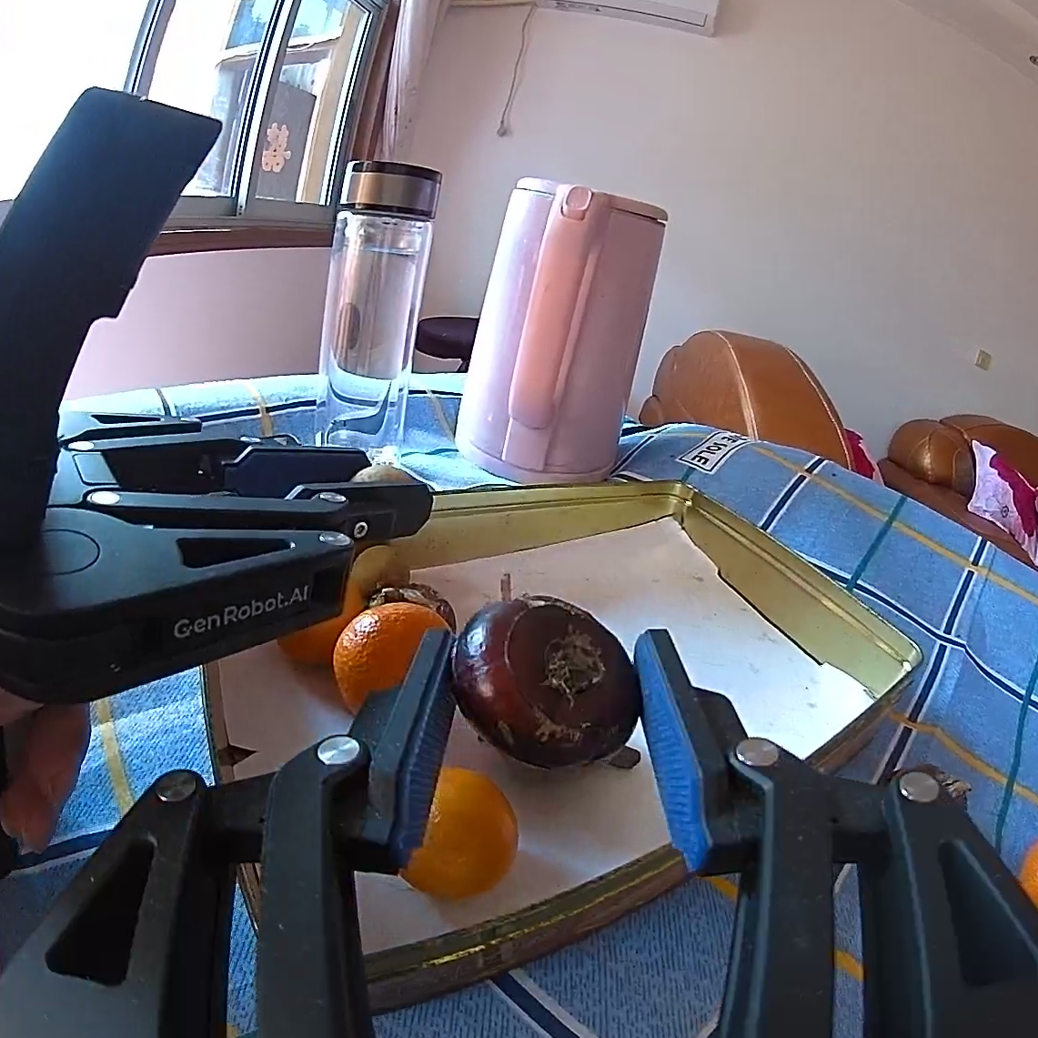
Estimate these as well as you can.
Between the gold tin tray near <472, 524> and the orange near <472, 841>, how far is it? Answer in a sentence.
Measured in 3D, the distance from the orange near <472, 841> to the gold tin tray near <472, 524> is 18.2 centimeters.

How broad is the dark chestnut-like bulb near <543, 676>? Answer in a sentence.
The dark chestnut-like bulb near <543, 676> is roughly 4.0 centimeters across.

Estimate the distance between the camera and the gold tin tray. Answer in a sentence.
The picture puts the gold tin tray at a depth of 28.9 centimeters.

